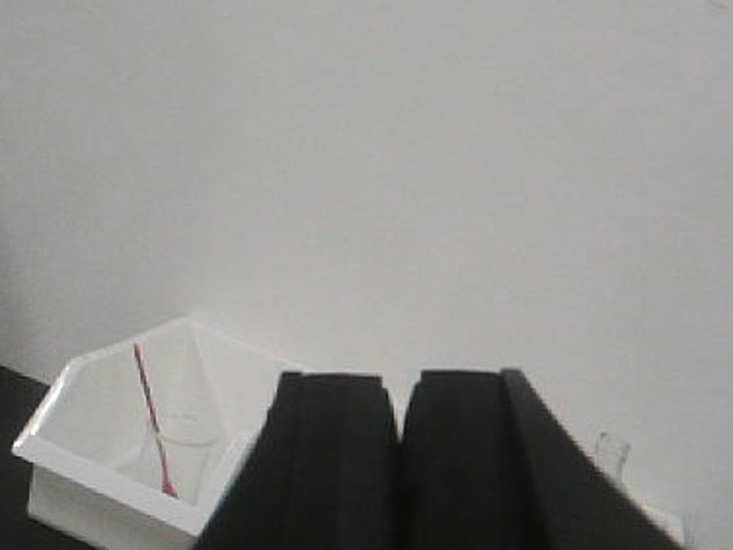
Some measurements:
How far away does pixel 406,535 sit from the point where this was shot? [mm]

91 millimetres.

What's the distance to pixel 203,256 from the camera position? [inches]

35.1 inches.

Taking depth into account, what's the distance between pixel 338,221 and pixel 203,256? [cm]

13.4 centimetres.

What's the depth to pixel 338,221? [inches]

33.6 inches.

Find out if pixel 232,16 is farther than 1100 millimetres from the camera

No.

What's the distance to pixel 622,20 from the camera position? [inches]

30.2 inches.

